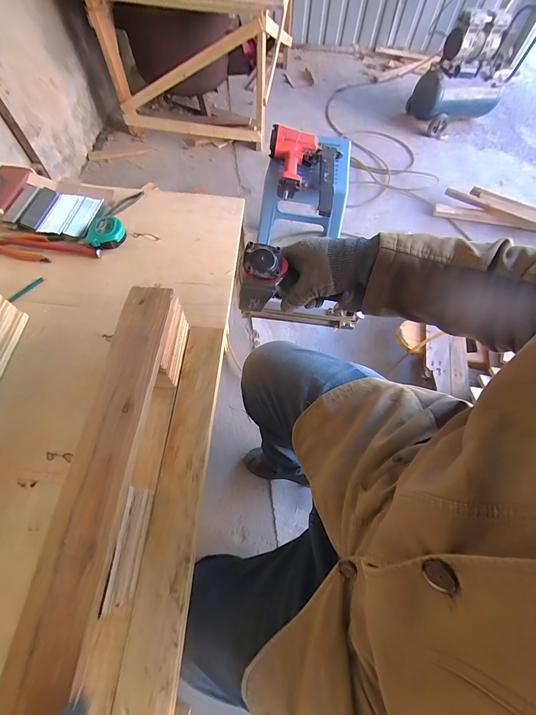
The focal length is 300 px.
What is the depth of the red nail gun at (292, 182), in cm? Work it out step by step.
Opposite edges: (274, 124), (329, 216)
True size ≈ 33.9 cm
Size in the image = √((329 - 274)² + (216 - 124)²) = 107 px
Distance = focal length · true size / size in the image = 300 · 33.9 / 107 = 95.0 cm
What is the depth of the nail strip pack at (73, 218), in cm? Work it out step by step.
Opposite edges: (35, 230), (103, 199)
True size ≈ 16.2 cm
Size in the image = √((103 - 35)² + (230 - 199)²) = 75 px
Distance = focal length · true size / size in the image = 300 · 16.2 / 75 = 64.8 cm
